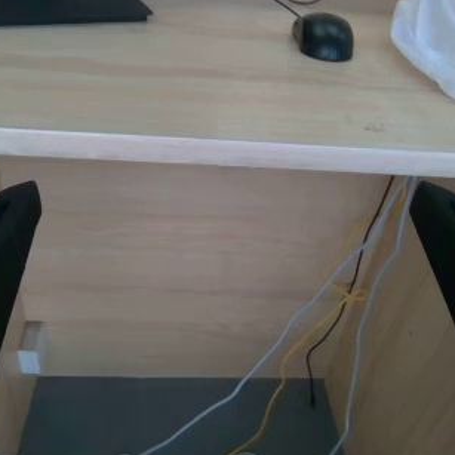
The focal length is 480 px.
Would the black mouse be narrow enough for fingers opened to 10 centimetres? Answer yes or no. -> Yes.
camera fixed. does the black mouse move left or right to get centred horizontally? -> Left.
